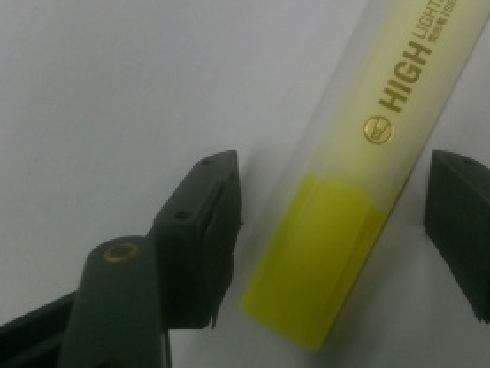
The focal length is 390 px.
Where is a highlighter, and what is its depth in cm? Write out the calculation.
Location: (430, 2)
Endpoints: (335, 110), (417, 151)
Span in the image = √((417 - 335)² + (151 - 110)²) = 92 px
True span ≈ 2.7 cm
Depth = focal length · true span / span in the image = 390 · 2.7 / 92 = 11.4 cm
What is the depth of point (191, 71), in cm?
12.1
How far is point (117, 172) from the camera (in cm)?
12.0
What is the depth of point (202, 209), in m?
0.07
